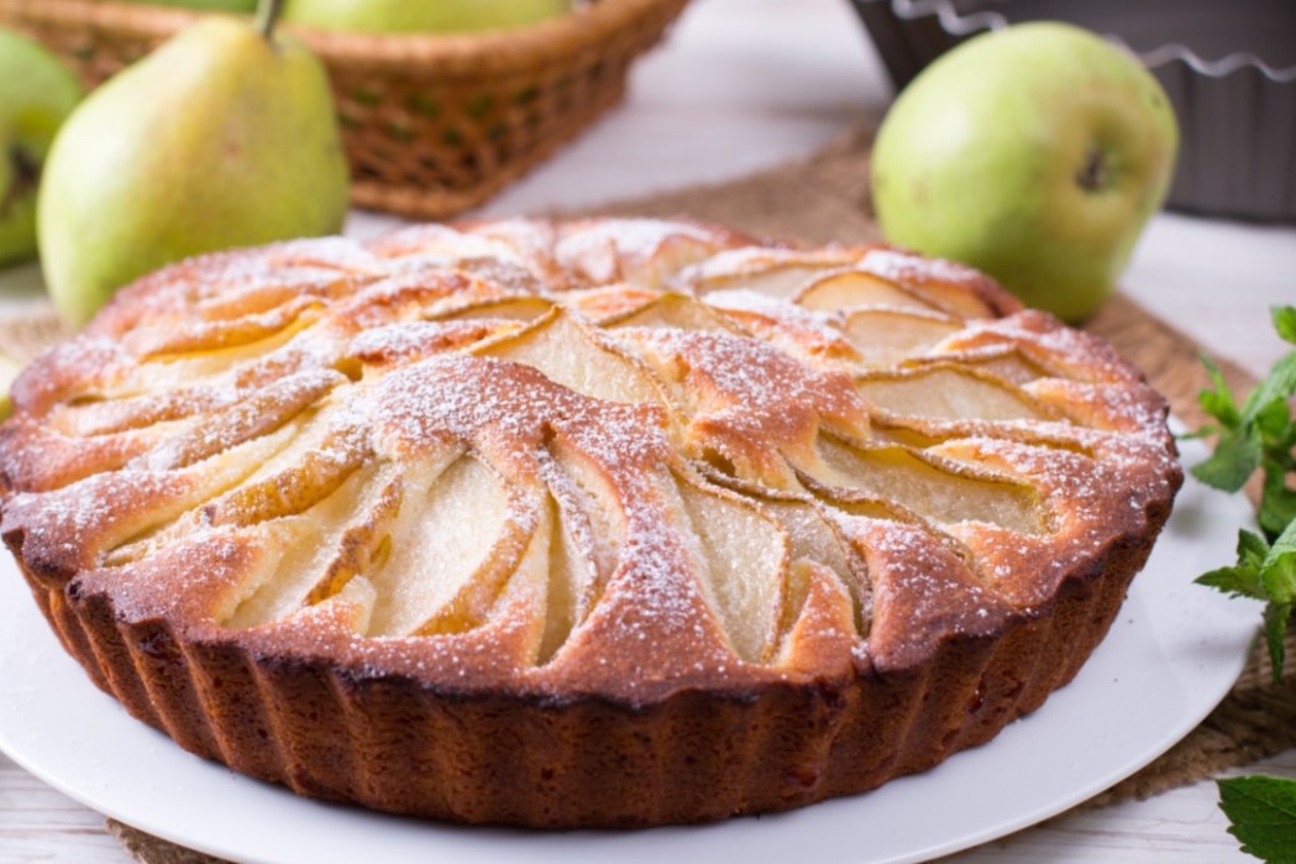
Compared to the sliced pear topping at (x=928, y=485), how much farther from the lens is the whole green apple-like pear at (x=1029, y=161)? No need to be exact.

approx. 0.17 metres

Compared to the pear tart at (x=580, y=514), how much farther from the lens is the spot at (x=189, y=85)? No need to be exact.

approx. 0.17 metres

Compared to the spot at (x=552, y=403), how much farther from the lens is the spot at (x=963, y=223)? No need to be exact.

approx. 0.18 metres

